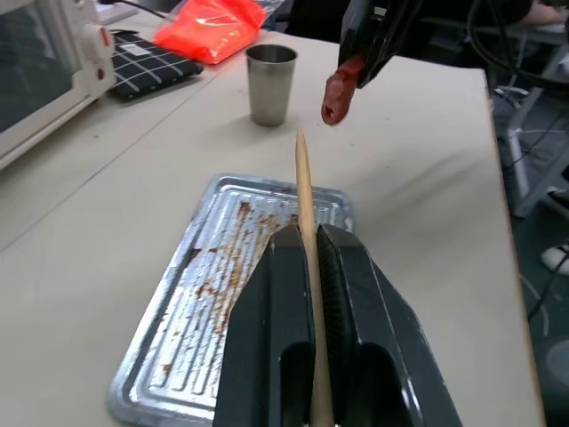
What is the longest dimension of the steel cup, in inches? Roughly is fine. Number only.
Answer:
4
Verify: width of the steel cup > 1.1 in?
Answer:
yes
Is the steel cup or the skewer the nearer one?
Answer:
skewer
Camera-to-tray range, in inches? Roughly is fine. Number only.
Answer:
10
